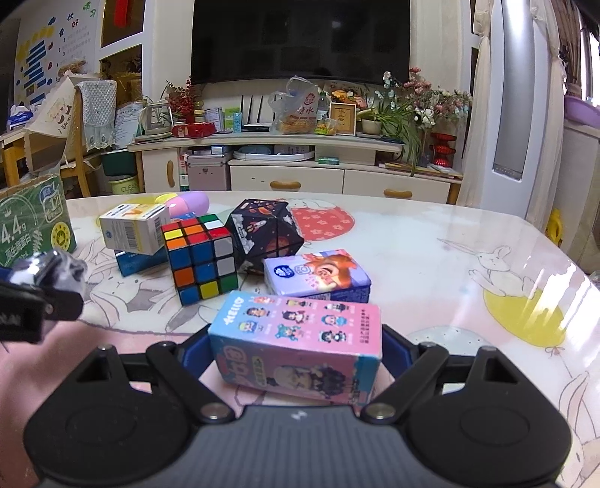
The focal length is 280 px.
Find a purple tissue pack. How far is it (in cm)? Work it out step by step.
Location: (318, 278)
Endpoints: (264, 269), (369, 277)
Size in pixels = √((369 − 264)² + (277 − 269)²) = 105 px
True size ≈ 7.9 cm
Distance = focal length × true size / size in pixels = 280 × 7.9 / 105 = 21.1 cm
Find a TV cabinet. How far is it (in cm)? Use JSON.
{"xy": [300, 176], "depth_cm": 123.4}
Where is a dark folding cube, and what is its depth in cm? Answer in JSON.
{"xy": [263, 232], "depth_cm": 21.7}
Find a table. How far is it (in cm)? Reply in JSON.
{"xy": [468, 262], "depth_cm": 27.1}
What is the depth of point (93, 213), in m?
0.389
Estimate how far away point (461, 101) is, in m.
1.064
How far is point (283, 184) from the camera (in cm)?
124.8
